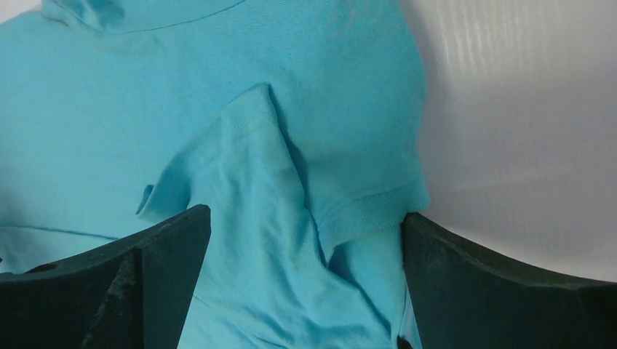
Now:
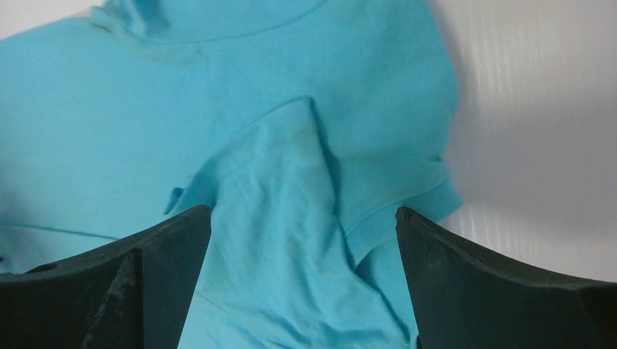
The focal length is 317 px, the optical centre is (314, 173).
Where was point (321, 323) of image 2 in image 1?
[304, 319]
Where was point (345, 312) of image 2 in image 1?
[325, 308]
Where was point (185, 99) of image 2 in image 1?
[147, 92]
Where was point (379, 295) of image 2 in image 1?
[358, 291]
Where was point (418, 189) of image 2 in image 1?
[388, 180]
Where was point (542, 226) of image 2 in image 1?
[524, 217]
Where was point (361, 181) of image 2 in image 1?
[329, 173]
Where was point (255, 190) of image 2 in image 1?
[225, 185]
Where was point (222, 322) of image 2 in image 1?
[210, 317]
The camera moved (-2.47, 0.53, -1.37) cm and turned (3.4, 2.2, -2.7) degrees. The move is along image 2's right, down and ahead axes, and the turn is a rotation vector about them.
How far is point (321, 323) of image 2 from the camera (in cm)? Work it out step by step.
In image 1: (304, 319)
Lens distortion: small
Corrected for the turn = (304, 319) rotated by (-3.4, -2.2, 2.7) degrees = (284, 342)
Shift in x = 284 - 321 = -37 px
Pixels from centre = 284 - 314 = -30 px
Depth = (focal length * move right - pixels from centre * move ahead) / shift = (317 * (-2.47) - (-30) * (-1.37)) / (-37) = (-782.99 - 41.1) / (-37) = -824.09 / (-37) = 22.3 cm
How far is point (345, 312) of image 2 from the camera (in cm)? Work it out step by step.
In image 1: (325, 308)
Lens distortion: small
Corrected for the turn = (325, 308) rotated by (-3.4, -2.2, 2.7) degrees = (306, 331)
Shift in x = 306 - 345 = -39 px
Pixels from centre = 306 - 314 = -8 px
Depth = (focal length * move right - pixels from centre * move ahead) / shift = (317 * (-2.47) - (-8) * (-1.37)) / (-39) = (-782.99 - 10.96) / (-39) = -793.95 / (-39) = 20.4 cm
